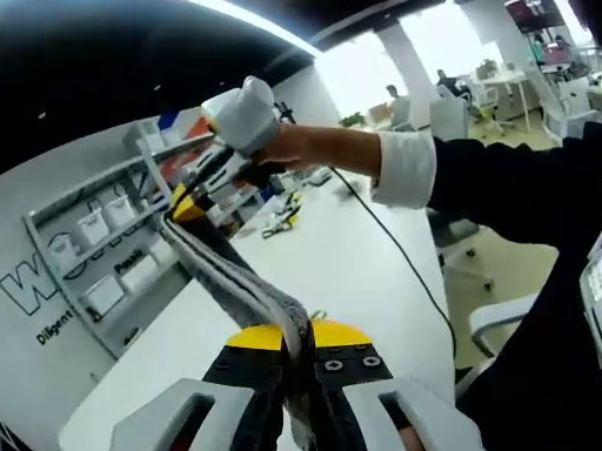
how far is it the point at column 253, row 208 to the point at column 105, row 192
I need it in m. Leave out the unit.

2.20

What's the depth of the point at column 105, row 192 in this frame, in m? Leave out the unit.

2.22

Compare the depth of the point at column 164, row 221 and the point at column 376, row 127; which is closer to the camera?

point at column 164, row 221

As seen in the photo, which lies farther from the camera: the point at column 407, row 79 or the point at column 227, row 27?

point at column 407, row 79

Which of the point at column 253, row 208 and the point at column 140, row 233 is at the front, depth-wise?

point at column 140, row 233

